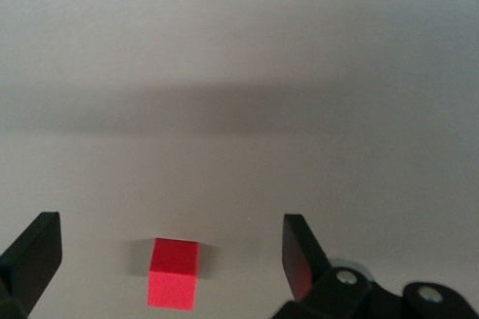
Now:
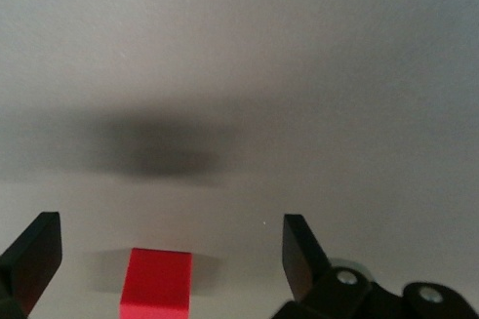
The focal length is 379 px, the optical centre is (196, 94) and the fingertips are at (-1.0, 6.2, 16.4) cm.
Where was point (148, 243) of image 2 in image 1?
[168, 233]
